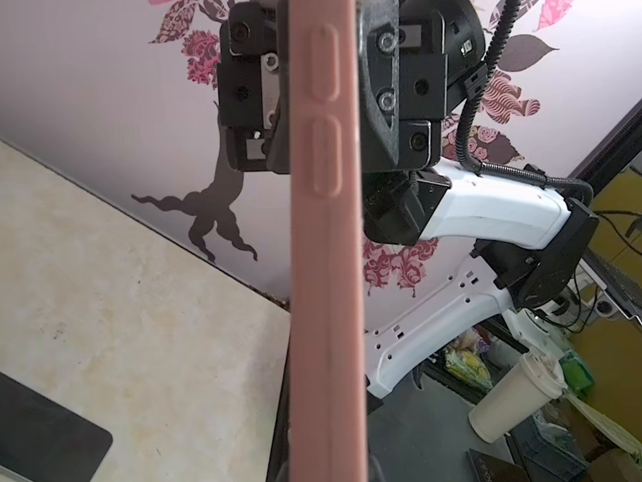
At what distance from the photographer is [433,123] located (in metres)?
0.203

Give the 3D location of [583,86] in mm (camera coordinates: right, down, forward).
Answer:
(429, -236, 690)

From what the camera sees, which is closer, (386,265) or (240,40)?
(240,40)

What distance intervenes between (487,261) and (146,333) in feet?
1.476

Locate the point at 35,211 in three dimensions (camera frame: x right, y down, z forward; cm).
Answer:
(-41.6, -4.0, 62.1)

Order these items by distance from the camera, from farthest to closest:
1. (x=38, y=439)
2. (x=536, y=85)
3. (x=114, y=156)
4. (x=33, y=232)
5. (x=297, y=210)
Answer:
1. (x=114, y=156)
2. (x=536, y=85)
3. (x=33, y=232)
4. (x=38, y=439)
5. (x=297, y=210)

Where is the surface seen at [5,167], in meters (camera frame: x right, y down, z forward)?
(-0.482, -0.106, 0.654)

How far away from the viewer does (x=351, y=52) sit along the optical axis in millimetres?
68

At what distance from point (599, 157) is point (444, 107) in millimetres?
683

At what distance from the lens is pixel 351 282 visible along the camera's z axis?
61 mm

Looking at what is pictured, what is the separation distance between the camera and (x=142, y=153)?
0.764 metres

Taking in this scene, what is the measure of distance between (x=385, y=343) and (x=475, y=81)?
319mm

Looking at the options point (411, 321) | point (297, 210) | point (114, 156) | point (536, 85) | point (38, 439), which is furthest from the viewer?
point (114, 156)

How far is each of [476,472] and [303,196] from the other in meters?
0.857

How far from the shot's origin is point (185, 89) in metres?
0.718

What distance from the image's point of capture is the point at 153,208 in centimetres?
80.7

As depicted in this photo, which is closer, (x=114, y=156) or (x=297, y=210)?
(x=297, y=210)

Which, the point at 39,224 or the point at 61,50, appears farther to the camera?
the point at 61,50

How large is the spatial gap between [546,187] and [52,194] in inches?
27.19

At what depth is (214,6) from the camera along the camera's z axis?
0.668 meters

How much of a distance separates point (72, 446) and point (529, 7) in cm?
80.0

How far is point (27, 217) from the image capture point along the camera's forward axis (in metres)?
0.605

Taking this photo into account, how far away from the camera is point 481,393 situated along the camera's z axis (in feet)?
3.371
